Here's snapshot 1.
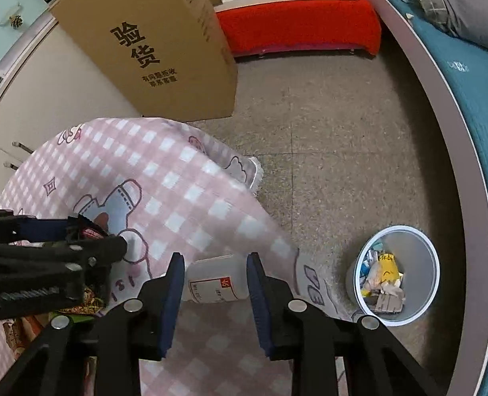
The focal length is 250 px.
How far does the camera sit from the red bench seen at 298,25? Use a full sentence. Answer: The camera is separated from the red bench seen at 298,25 by 92.1 cm.
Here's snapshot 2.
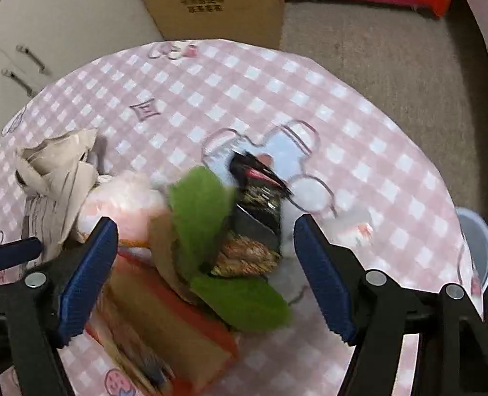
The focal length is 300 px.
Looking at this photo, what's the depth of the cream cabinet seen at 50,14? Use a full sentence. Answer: The cream cabinet seen at 50,14 has a depth from the camera of 51.9 cm.
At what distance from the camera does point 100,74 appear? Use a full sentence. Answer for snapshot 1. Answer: The z-distance from the camera to point 100,74 is 81.3 cm.
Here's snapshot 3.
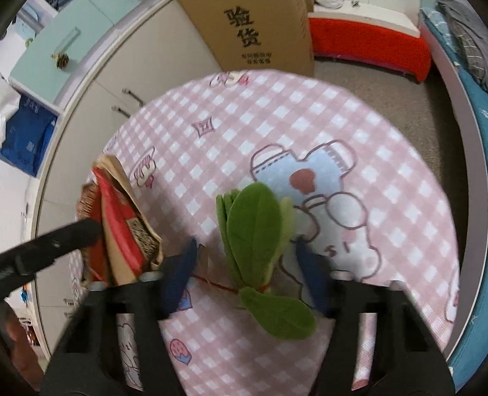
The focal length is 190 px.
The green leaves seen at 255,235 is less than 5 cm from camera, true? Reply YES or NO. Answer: NO.
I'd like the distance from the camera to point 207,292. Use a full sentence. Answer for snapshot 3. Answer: Relative to the camera, point 207,292 sits at a depth of 15.1 cm.
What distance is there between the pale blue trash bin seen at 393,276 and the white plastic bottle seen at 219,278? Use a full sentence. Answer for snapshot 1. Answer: The vector from the pale blue trash bin seen at 393,276 to the white plastic bottle seen at 219,278 has a length of 74.7 cm.
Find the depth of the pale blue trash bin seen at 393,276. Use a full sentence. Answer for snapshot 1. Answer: Relative to the camera, the pale blue trash bin seen at 393,276 sits at a depth of 64.0 cm.
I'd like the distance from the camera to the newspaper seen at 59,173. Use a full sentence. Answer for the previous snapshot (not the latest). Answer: Along the camera's viewing axis, the newspaper seen at 59,173 is 21.0 cm out.
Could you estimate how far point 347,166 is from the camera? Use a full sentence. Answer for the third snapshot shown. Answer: The estimated depth of point 347,166 from the camera is 13.5 cm.
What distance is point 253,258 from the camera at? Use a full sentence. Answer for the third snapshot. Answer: Point 253,258 lies at roughly 11.1 cm from the camera.
